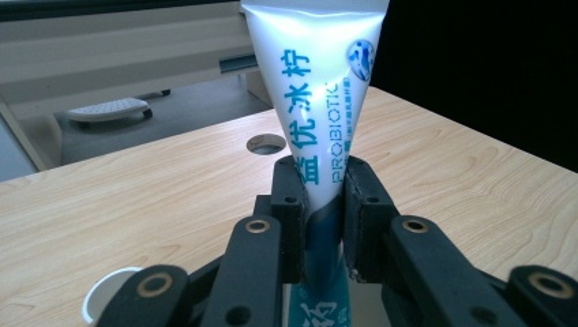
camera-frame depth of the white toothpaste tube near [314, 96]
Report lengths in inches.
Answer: 3.3 in
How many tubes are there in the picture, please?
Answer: There is one tube.
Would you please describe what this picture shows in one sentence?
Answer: A black gripper is holding a white and teal toothpaste tube with Chinese lettering and the word "PROBIOTIC" on it, above a light wood-grain surface.
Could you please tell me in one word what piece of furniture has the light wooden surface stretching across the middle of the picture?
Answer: Table
